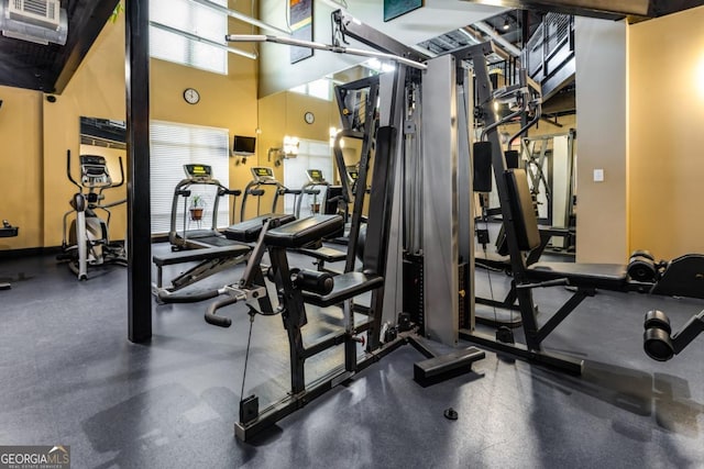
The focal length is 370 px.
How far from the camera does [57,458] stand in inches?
57.8

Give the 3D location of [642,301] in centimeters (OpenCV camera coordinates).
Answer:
(293, 67, 368)

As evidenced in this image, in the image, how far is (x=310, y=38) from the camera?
23.2ft

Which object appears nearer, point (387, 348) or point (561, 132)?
point (387, 348)

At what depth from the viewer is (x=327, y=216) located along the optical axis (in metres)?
1.77

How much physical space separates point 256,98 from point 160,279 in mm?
6824

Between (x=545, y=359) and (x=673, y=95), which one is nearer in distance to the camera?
(x=545, y=359)

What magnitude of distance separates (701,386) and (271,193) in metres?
8.29

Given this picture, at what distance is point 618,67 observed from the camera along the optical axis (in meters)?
3.91

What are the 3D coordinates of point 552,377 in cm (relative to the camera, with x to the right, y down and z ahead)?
(117, 83, 213)

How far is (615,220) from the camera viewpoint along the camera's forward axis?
156 inches

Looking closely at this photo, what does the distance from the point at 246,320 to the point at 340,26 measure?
2.36 m

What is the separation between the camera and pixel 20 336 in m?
2.70

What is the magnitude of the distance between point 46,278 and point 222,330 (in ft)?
10.7

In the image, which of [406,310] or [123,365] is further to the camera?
[406,310]

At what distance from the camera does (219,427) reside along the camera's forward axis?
65.2 inches

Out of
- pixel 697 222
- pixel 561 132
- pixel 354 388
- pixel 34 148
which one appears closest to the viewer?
pixel 354 388

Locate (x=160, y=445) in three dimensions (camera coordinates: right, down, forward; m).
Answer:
(-0.80, 0.88, 1.53)

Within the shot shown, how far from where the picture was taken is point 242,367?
226 centimetres

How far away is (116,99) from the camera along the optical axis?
6922mm

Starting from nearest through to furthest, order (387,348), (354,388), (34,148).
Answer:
1. (354,388)
2. (387,348)
3. (34,148)

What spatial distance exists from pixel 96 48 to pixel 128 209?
19.4 feet

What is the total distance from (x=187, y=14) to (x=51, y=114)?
3.52 metres
